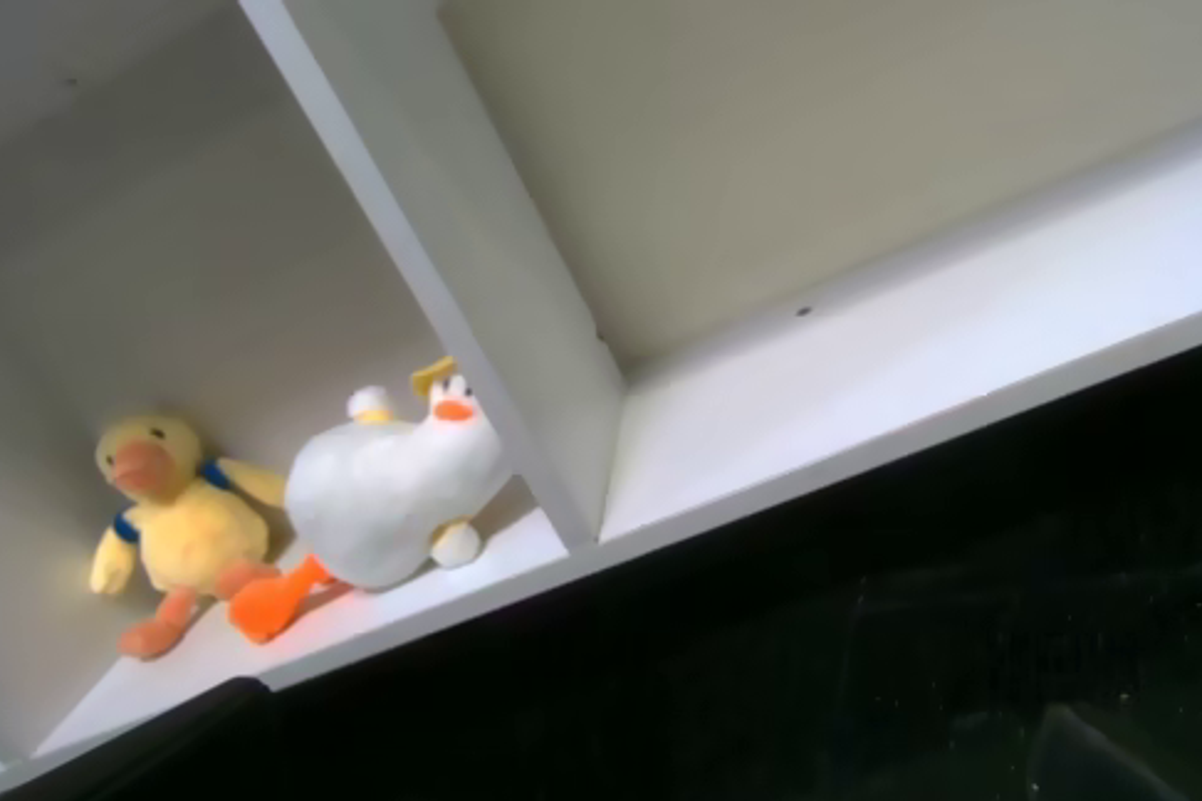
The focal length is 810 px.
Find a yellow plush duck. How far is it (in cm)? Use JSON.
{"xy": [194, 530], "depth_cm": 44.3}
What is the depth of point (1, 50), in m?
0.33
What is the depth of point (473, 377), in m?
0.29
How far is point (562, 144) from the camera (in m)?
0.44
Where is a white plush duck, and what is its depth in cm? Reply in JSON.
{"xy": [392, 483], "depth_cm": 34.6}
